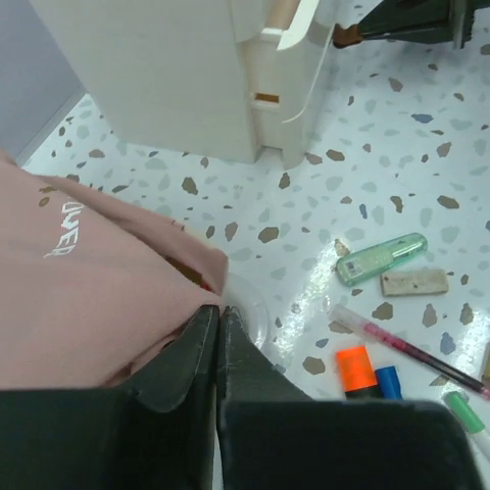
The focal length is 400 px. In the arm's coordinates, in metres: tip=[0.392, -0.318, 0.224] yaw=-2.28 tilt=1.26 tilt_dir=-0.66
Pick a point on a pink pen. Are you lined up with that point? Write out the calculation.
Pink pen: pixel (340, 313)
Spot straight below the gripper: (269, 375)
Gap right in the image ≈ 0.063 m
Gap up in the image ≈ 0.050 m
Image right, in the arm's axes = (cos(yaw), sin(yaw)) = (cos(-2.28), sin(-2.28)) = (-0.651, -0.759)
Image up, in the arm's axes = (-sin(yaw), cos(yaw)) = (0.759, -0.651)
Move = gap right * image right + gap up * image up = 0.063 * (-0.651, -0.759) + 0.050 * (0.759, -0.651) = (-0.003, -0.080) m
Goal = tip + move = (0.392, -0.318) + (-0.003, -0.080) = (0.389, -0.398) m
Distance to move = sqrt((-0.003)^2 + (-0.080)^2) = 0.080 m
Lined up (within 0.02 m)? 0.080 >= 0.02, so no
